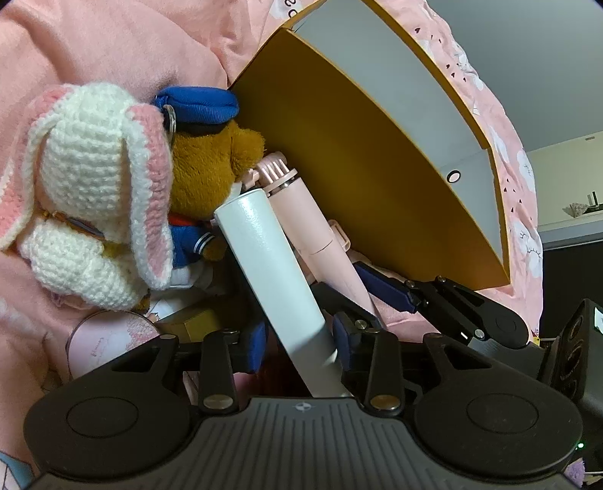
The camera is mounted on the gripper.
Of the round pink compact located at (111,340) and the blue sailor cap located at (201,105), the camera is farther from the round pink compact.
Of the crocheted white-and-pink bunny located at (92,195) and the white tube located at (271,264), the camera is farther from the white tube.
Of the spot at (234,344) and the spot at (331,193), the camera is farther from the spot at (331,193).
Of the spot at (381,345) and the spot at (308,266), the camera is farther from the spot at (308,266).
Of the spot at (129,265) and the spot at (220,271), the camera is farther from the spot at (220,271).
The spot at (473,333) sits 5.8 in from the camera.
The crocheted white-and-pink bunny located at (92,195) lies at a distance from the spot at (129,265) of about 1.6 in.
